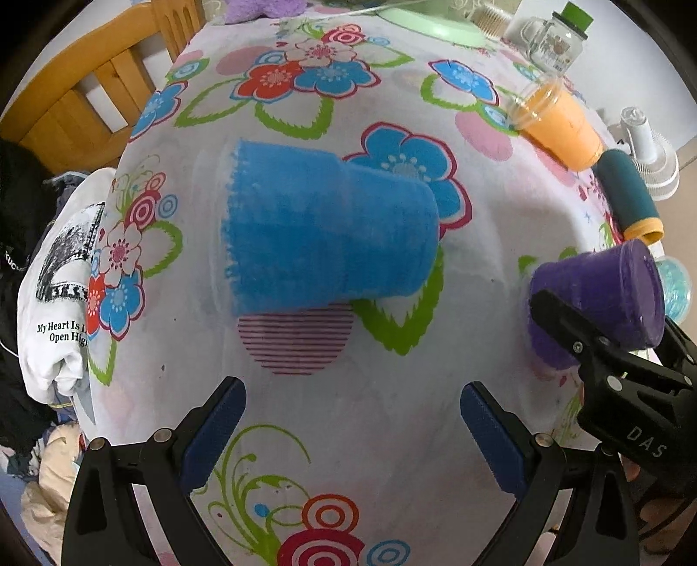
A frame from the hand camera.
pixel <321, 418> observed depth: 12 cm
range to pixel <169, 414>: 11 cm
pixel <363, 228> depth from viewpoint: 8 cm
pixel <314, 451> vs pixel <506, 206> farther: Pixel <506, 206>
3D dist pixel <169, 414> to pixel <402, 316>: 14 cm
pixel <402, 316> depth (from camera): 13 cm
